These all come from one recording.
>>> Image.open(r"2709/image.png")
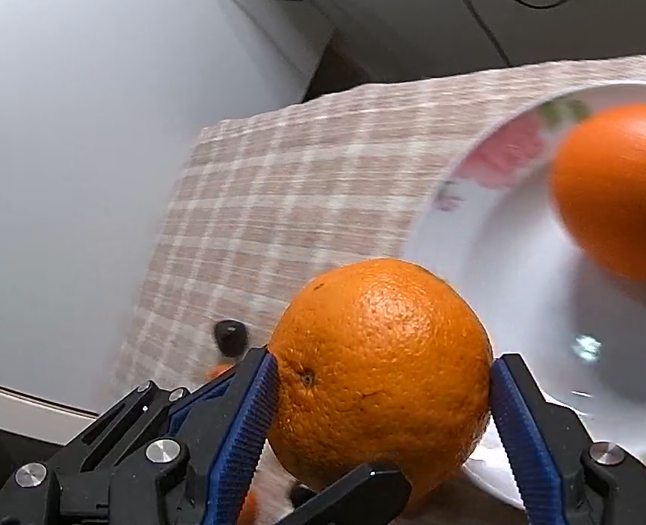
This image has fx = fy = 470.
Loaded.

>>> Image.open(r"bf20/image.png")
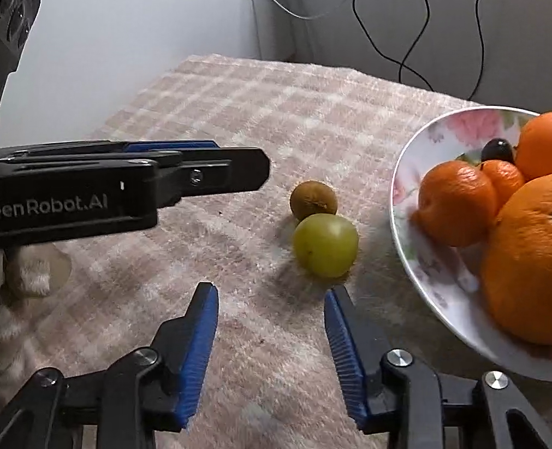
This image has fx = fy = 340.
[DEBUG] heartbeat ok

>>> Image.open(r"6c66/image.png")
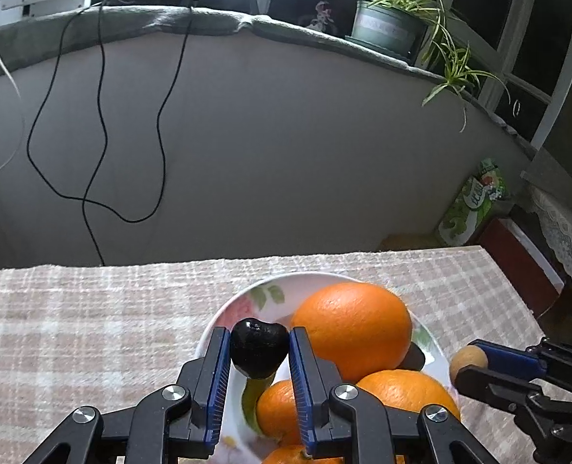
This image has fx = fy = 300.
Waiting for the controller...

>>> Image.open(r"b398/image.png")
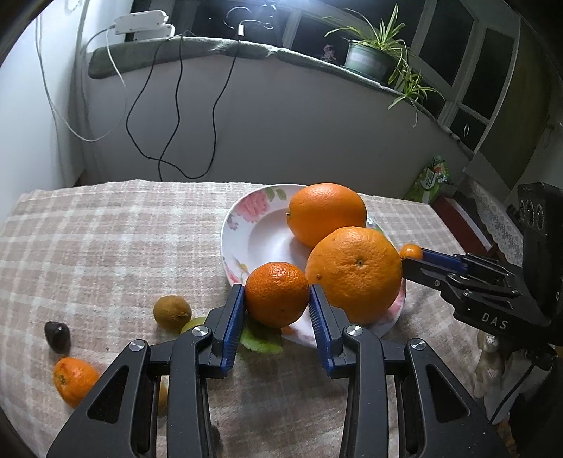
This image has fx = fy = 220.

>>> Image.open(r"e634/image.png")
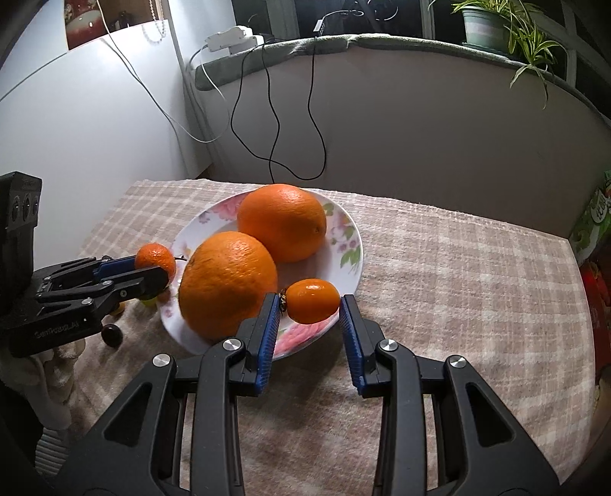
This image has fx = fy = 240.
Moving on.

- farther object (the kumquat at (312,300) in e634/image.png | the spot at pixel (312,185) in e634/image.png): The spot at pixel (312,185) in e634/image.png.
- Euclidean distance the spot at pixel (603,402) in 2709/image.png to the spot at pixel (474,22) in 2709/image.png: 522 millimeters.
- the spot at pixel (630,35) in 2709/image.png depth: 438 millimeters.
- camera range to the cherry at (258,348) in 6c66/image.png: 107 millimeters.
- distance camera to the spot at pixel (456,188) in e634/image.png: 475 millimeters.
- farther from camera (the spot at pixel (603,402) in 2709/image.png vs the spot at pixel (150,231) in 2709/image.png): The spot at pixel (150,231) in 2709/image.png.
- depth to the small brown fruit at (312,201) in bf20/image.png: 185 millimeters.
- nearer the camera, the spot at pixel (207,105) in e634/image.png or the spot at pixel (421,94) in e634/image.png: The spot at pixel (421,94) in e634/image.png.
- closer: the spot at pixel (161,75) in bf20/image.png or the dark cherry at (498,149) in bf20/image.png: The dark cherry at (498,149) in bf20/image.png.
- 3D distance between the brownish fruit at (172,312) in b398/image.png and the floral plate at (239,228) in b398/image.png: 89 millimeters.
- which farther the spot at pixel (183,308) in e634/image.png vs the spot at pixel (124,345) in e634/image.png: The spot at pixel (124,345) in e634/image.png.
